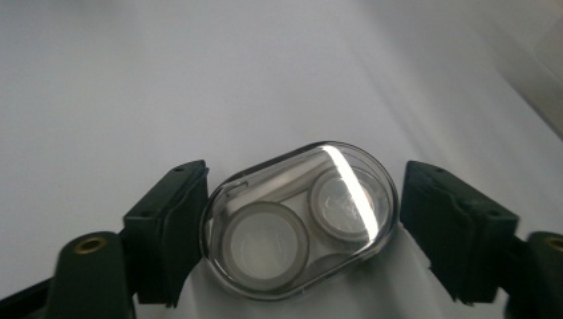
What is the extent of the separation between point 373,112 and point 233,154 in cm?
6.6

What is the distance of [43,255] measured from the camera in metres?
0.098

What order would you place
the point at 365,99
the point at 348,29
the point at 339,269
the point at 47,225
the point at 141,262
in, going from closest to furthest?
1. the point at 141,262
2. the point at 339,269
3. the point at 47,225
4. the point at 365,99
5. the point at 348,29

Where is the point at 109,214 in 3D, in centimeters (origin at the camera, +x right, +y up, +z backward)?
(-6.3, -2.0, -10.5)

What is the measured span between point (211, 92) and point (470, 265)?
116 millimetres

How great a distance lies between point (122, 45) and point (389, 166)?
0.465 feet

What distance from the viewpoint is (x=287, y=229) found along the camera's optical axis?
8.6 centimetres

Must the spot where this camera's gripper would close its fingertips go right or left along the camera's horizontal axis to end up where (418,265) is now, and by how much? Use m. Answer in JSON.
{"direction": "right", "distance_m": 0.039}

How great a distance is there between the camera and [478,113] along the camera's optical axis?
0.435 feet

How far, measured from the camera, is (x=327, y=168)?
9.6 centimetres

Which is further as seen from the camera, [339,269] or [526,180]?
[526,180]

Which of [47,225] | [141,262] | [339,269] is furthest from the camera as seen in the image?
[47,225]

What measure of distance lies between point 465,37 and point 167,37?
16.1cm

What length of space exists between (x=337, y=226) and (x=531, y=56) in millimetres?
153

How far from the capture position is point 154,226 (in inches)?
2.36

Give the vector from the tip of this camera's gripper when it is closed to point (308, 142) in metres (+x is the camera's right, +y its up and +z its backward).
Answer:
(0.003, 0.013, -0.010)

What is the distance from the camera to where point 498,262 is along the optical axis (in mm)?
62

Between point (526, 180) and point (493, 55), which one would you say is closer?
point (526, 180)

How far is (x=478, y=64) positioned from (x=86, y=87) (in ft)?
0.634

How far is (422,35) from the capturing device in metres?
0.158

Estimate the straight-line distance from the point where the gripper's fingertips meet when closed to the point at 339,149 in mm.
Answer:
19

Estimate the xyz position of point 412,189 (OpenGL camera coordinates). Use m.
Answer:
(0.039, -0.009, -0.086)

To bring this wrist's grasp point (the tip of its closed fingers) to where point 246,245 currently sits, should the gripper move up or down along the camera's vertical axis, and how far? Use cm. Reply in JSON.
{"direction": "down", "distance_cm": 1.8}

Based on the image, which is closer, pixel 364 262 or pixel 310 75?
pixel 364 262

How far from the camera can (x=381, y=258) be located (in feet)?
0.331

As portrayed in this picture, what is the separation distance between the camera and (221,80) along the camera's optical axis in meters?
0.138

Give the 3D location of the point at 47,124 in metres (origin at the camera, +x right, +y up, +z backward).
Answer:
(-0.100, 0.015, -0.122)
